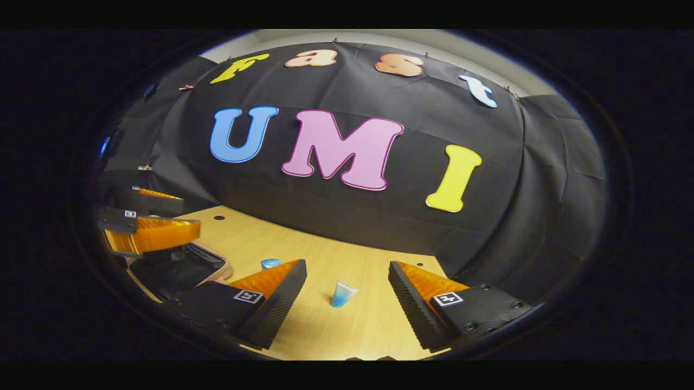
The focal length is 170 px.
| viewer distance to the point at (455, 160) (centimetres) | 48.4 |
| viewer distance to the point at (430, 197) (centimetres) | 55.7 |
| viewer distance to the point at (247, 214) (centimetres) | 73.4 |
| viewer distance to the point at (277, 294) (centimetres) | 8.1 |
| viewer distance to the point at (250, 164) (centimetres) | 59.3 |
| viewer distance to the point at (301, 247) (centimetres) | 59.6 |
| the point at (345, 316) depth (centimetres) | 30.5 |
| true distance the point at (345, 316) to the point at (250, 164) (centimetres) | 71.5 |
